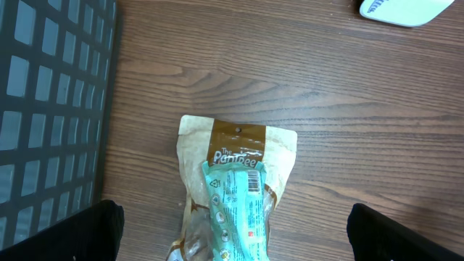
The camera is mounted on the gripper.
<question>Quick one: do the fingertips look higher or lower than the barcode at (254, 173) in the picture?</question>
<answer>lower</answer>
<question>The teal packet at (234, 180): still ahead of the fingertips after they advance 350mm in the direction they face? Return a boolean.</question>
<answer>false</answer>
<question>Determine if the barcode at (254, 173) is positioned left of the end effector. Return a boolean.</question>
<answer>false</answer>
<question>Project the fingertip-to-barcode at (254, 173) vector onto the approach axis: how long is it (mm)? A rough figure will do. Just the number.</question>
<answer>155</answer>
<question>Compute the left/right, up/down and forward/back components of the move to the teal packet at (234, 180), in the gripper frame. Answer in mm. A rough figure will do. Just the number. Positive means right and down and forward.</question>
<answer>(3, 95, 144)</answer>
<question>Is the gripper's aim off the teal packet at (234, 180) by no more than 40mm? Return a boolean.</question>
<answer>false</answer>
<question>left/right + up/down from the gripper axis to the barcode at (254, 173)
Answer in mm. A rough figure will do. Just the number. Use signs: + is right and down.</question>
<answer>(25, 94)</answer>
